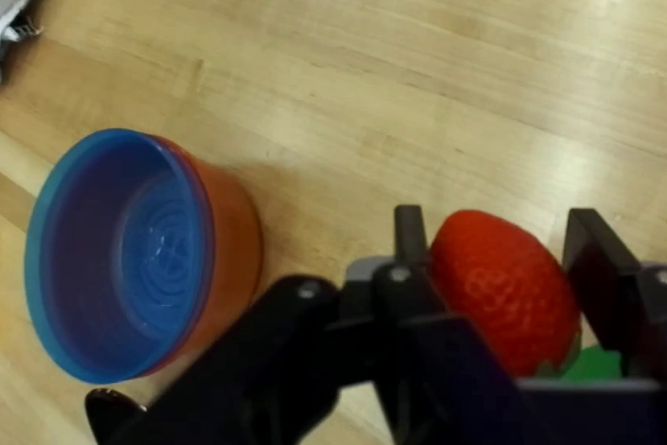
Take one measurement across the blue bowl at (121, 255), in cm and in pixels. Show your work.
Physical size ~ 11.8 cm
Edge pixels: (119, 129), (119, 381)
Size in pixels = 381 - 129 = 252 px
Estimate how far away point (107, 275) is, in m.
0.329
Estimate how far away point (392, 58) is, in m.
0.291
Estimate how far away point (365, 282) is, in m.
0.130
